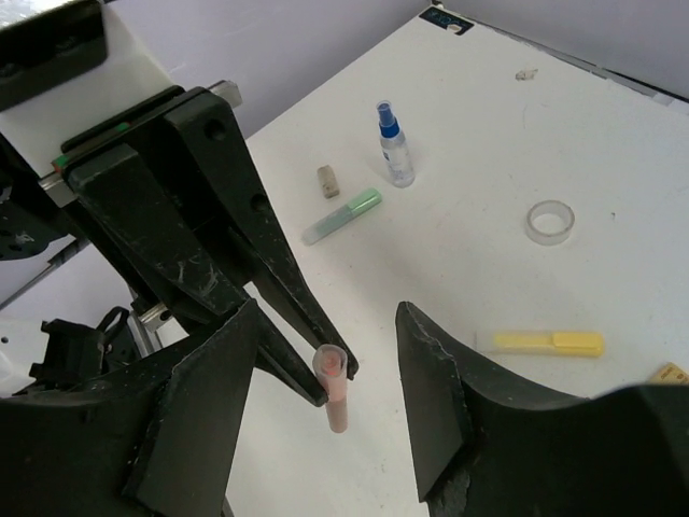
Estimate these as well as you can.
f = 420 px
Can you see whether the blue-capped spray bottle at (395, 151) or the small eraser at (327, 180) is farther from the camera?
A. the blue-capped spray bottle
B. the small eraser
B

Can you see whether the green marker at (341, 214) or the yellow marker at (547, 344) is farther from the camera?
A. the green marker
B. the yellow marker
A

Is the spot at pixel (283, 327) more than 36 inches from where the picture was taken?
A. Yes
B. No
B

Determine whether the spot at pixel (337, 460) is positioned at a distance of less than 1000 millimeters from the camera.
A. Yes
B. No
A

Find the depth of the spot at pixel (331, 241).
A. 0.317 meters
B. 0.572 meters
B

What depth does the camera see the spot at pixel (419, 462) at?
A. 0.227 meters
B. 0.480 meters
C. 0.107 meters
C

